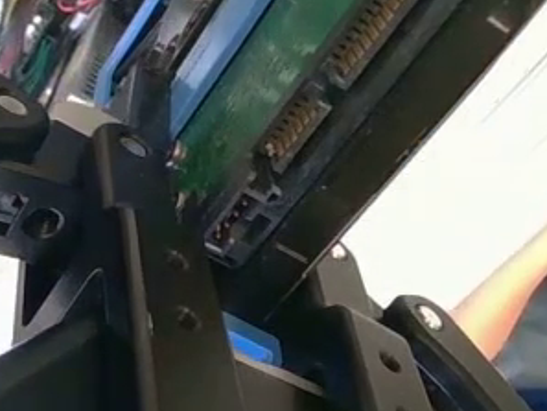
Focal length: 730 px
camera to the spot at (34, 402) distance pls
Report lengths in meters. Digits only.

0.072

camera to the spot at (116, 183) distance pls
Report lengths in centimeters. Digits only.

10.0

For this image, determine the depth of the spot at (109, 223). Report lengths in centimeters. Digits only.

9.4

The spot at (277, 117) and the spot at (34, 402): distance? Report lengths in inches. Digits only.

2.2

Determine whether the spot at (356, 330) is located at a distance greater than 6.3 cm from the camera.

Yes

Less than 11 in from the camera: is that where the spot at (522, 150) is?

No

